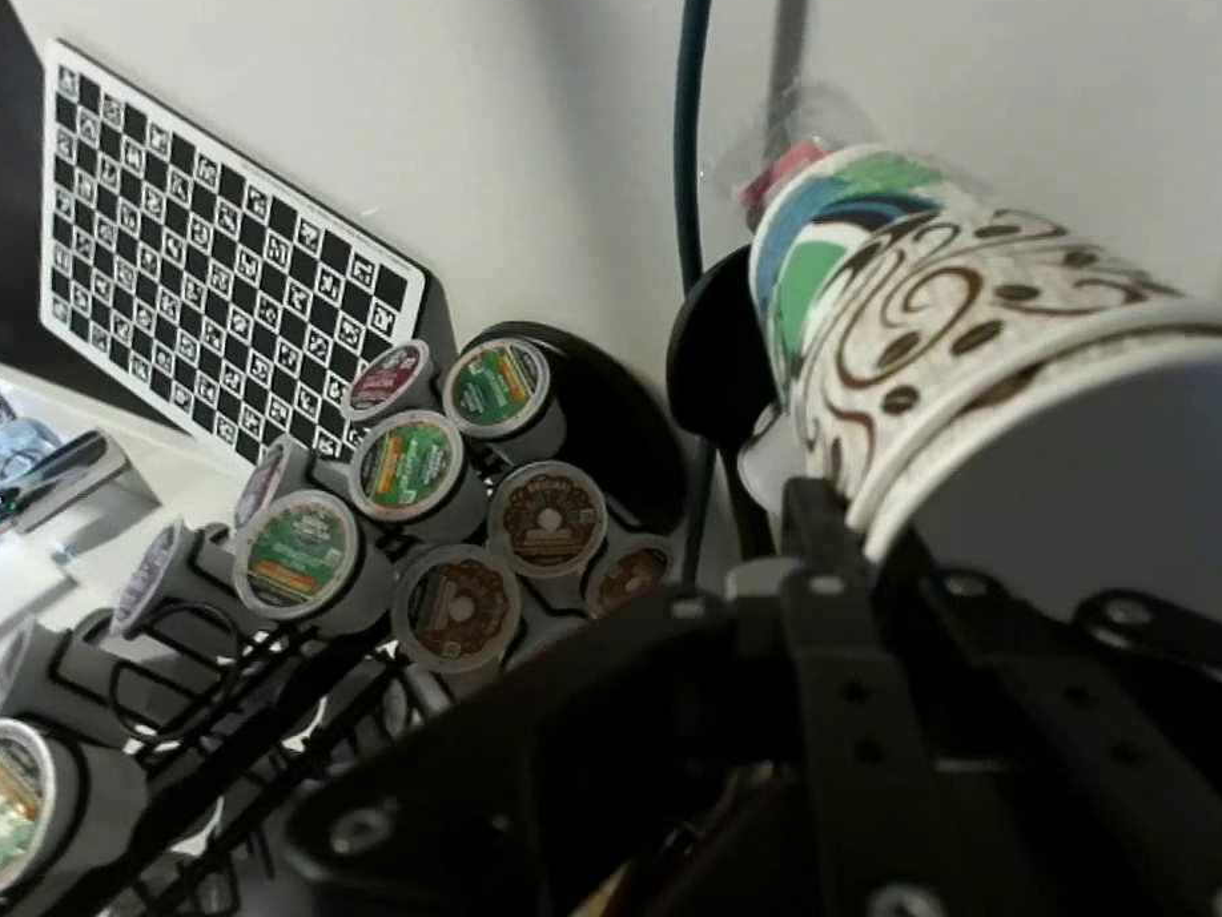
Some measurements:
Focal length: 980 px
What's the white coffee pod at (312, 575)'s width?
Options: 5.9 centimetres | 3.2 centimetres
-> 5.9 centimetres
Which one's nearer, the checkered board or the white coffee pod at (312, 575)?
Options: the checkered board | the white coffee pod
-> the white coffee pod
